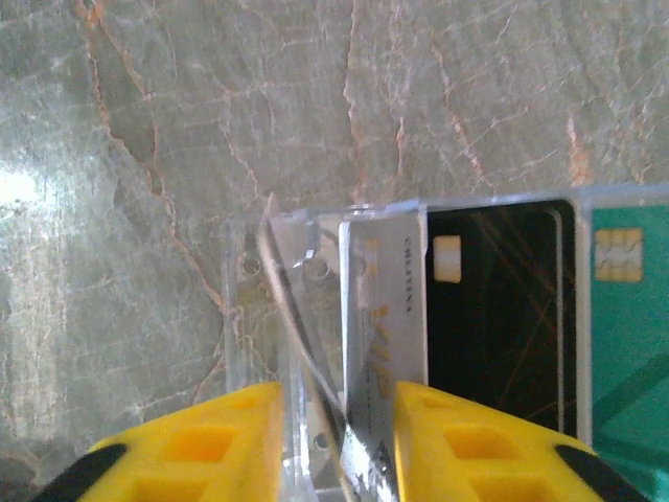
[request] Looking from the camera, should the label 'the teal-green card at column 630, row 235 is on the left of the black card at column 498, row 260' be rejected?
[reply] yes
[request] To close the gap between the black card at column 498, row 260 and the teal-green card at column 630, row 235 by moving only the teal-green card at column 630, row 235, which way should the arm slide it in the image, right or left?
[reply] left
